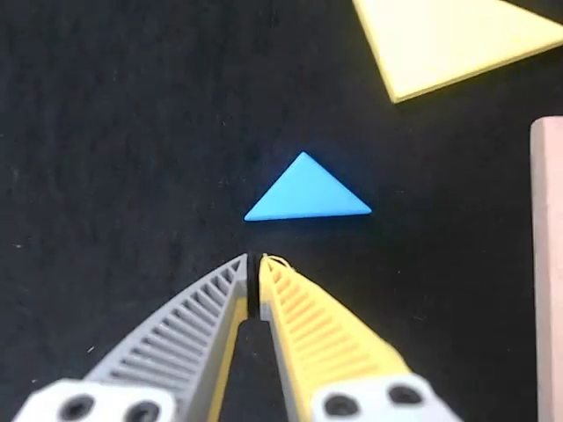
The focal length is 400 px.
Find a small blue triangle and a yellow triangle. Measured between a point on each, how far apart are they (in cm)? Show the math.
Small blue triangle: at (308, 192), depth ~ 15.1 cm
Yellow triangle: at (449, 40), depth ~ 15.6 cm
Difference in the image plane ~ 8.1 cm
Depth difference = 15.6 - 15.1 = 0.5 cm
Total distance = sqrt(difference in the image plane**2 + depth difference**2) = sqrt(8.1**2 + 0.5**2) = 8.1 cm
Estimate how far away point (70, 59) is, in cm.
17.2
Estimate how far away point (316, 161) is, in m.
0.160
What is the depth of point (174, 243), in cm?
16.4
